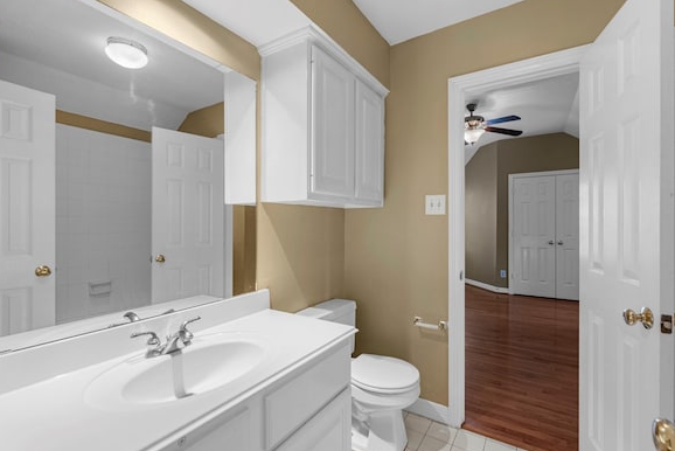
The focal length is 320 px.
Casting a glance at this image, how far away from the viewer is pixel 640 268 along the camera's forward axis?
1018 mm

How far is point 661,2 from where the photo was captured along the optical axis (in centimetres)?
92

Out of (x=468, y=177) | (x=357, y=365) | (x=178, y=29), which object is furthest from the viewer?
(x=468, y=177)

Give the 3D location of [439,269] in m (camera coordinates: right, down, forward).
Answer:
(0.64, 0.27, 1.98)

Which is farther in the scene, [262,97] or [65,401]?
[262,97]

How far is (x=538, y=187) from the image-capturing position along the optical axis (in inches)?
197

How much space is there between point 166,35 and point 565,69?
1896mm

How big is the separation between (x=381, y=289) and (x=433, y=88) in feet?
4.47

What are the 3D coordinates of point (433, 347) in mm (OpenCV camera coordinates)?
(607, 764, 2007)

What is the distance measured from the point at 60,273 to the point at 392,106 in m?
1.95

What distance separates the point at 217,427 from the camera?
2.57ft

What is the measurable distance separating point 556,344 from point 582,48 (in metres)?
2.78

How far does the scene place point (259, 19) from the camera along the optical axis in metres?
1.37

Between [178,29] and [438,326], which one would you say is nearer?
[178,29]

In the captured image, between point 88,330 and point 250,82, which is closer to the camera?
point 88,330

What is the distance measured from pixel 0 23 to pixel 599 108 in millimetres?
2067

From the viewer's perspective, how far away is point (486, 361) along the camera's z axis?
9.15ft

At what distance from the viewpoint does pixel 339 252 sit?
90.0 inches

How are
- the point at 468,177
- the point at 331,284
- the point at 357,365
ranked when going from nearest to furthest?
the point at 357,365
the point at 331,284
the point at 468,177

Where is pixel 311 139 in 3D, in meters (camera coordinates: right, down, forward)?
(-0.12, -0.40, 1.48)

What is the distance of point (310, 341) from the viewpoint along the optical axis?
117cm

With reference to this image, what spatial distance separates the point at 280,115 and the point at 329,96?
268 millimetres

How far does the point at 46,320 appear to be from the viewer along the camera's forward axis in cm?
94
